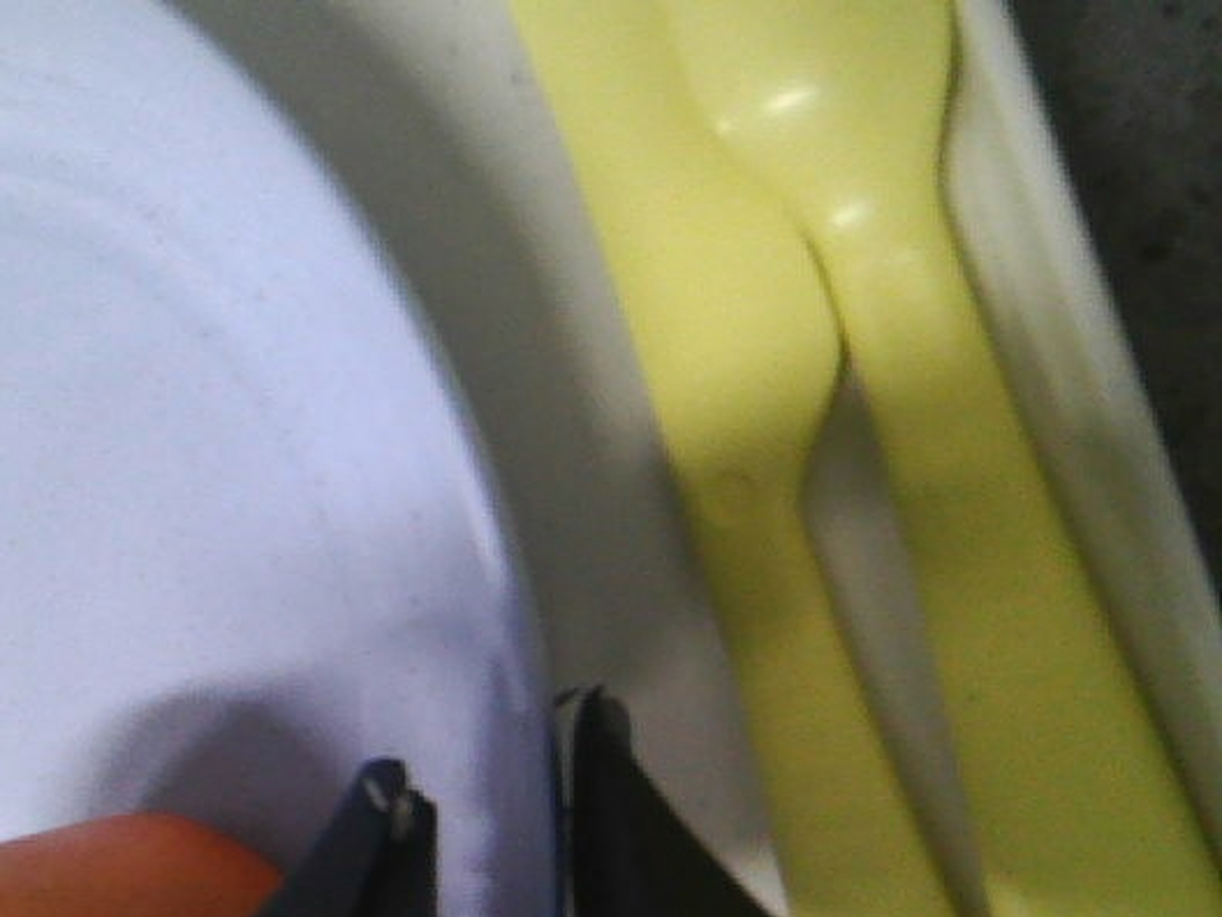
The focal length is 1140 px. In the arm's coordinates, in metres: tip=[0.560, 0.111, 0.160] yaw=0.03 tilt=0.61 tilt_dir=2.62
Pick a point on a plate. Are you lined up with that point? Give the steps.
Plate: at (123, 522)
Where the gripper would land, going straight down: (537, 821)
Error right in the image ≈ -0.075 m
Error up in the image ≈ 0.031 m
Image right, in the arm's axes = (cos(yaw), sin(yaw)) = (cos(0.03), sin(0.03)) = (1.000, 0.030)
Image up, in the arm's axes = (-sin(yaw), cos(yaw)) = (-0.030, 1.000)
Move = error right × image right + error up × image up = -0.075 × (1.000, 0.030) + 0.031 × (-0.030, 1.000) = (-0.076, 0.029) m
Target = tip + move = (0.560, 0.111) + (-0.076, 0.029) = (0.484, 0.140) m
Distance to move = √((-0.076)² + 0.029²) = 0.081 m
Lined up (within 0.02 m)? 0.081 ≥ 0.02, so no
